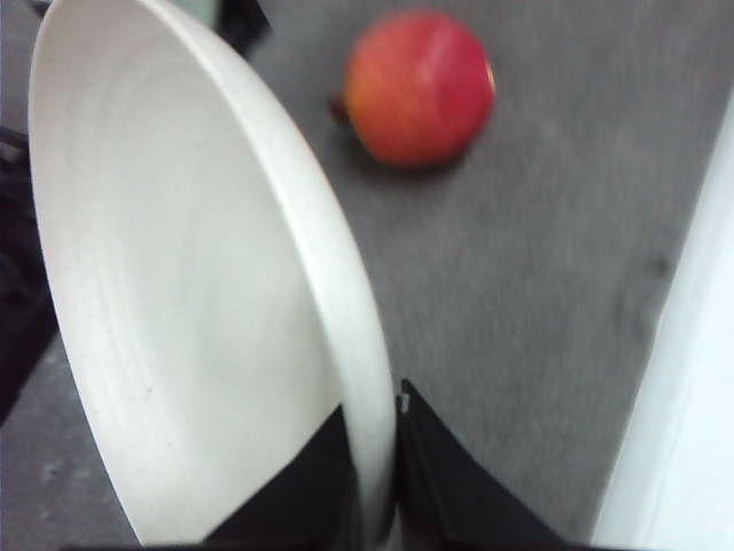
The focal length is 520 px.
Are the camera and the point at (545, 518) separated by more than 30 centimeters? Answer: No.
Which is closer to where the photo was taken from, the point at (90, 51) or the point at (112, 356)? Answer: The point at (90, 51).
How much more depth does the point at (398, 96) have than the point at (221, 350)? Answer: 6 centimeters.
Camera-to-point at (257, 45) range? Answer: 38 centimeters.
Give me the depth of the point at (226, 276). Answer: 17 centimeters.
